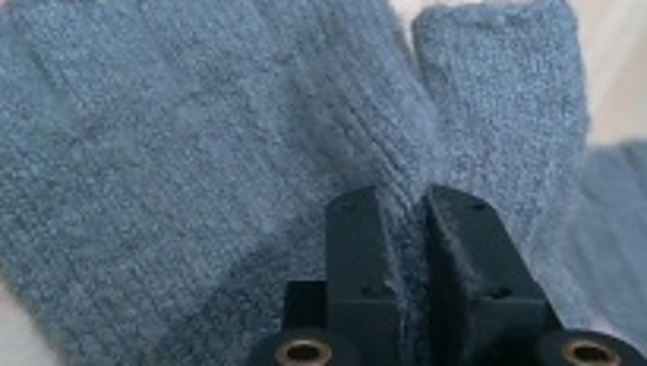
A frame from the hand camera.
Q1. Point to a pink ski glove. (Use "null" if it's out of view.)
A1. null

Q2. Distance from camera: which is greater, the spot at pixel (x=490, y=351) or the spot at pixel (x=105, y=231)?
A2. the spot at pixel (x=105, y=231)

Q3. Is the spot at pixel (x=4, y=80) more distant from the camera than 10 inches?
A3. no

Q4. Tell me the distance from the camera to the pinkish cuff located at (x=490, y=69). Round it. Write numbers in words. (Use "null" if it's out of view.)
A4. null

